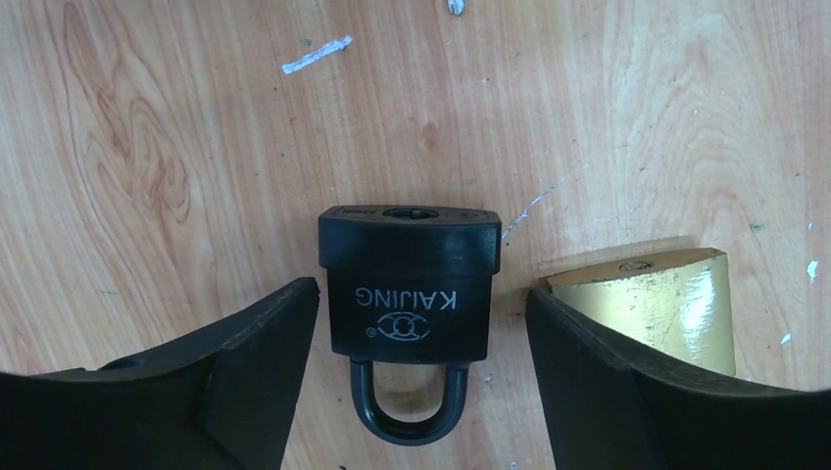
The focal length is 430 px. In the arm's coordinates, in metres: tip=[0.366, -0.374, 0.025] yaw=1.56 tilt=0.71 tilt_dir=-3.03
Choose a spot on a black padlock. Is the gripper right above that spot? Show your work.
Black padlock: at (408, 257)
Going straight down, the gripper lands at: (421, 291)
Error right in the picture ≈ -0.001 m
Error up in the picture ≈ 0.017 m
Picture right, in the arm's axes = (cos(yaw), sin(yaw)) = (cos(1.56), sin(1.56)) = (0.011, 1.000)
Picture up, in the arm's axes = (-sin(yaw), cos(yaw)) = (-1.000, 0.011)
Move = error right · picture right + error up · picture up = -0.001 · (0.011, 1.000) + 0.017 · (-1.000, 0.011) = (-0.017, -0.001) m
New position = tip + move = (0.366, -0.374) + (-0.017, -0.001) = (0.349, -0.375) m
Length of the move = √((-0.017)² + (-0.001)²) = 0.017 m
Lined up (within 0.02 m)? 0.017 < 0.02, so yes
